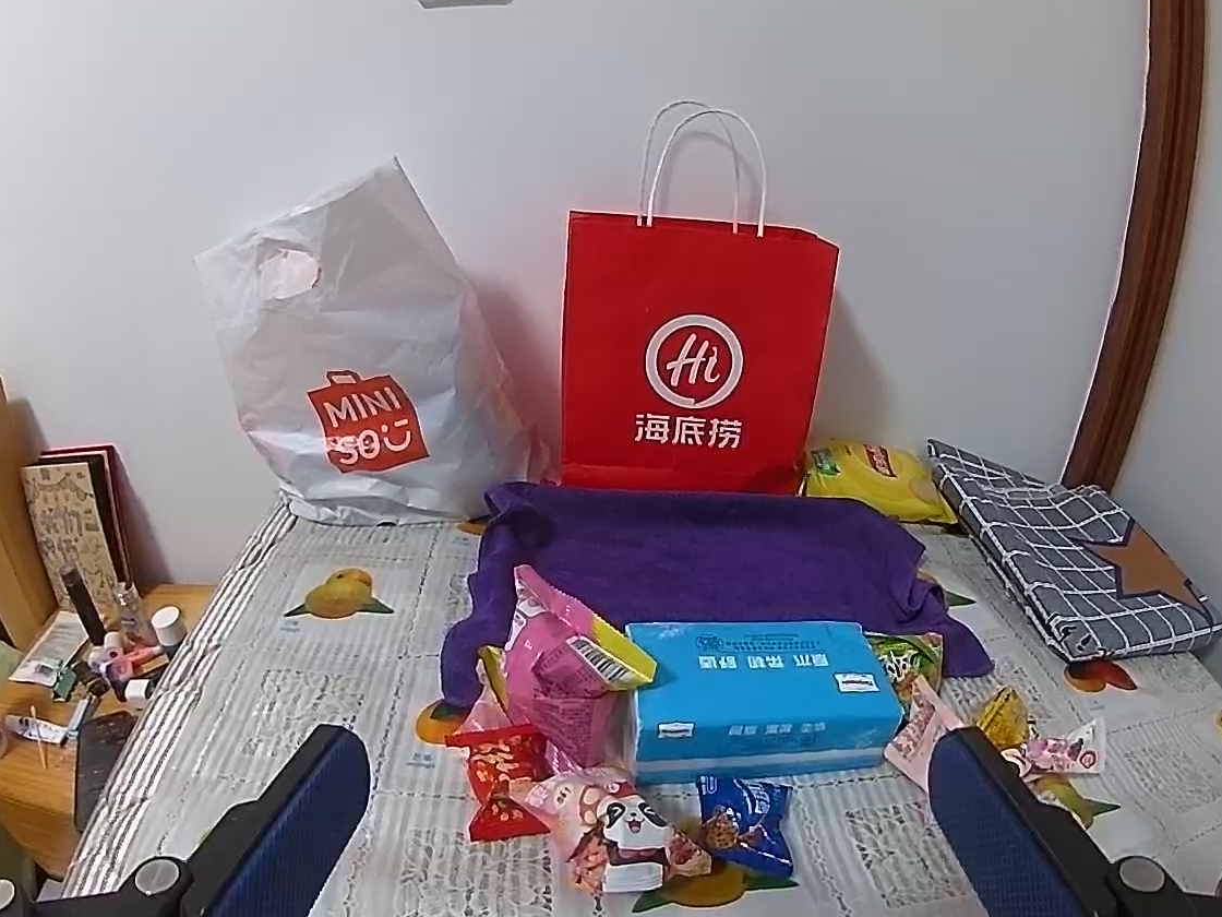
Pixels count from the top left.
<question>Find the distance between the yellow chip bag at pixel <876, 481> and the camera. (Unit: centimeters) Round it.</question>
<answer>66cm</answer>
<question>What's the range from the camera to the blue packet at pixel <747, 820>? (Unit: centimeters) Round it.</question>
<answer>34cm</answer>
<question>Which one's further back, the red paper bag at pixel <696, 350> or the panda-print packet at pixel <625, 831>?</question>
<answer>the red paper bag</answer>
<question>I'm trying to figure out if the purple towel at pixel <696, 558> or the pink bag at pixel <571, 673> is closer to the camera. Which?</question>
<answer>the pink bag</answer>
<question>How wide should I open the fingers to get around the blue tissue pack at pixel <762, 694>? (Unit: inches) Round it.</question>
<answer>4in</answer>
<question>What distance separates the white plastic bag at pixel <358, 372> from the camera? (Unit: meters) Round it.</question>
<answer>0.49m</answer>
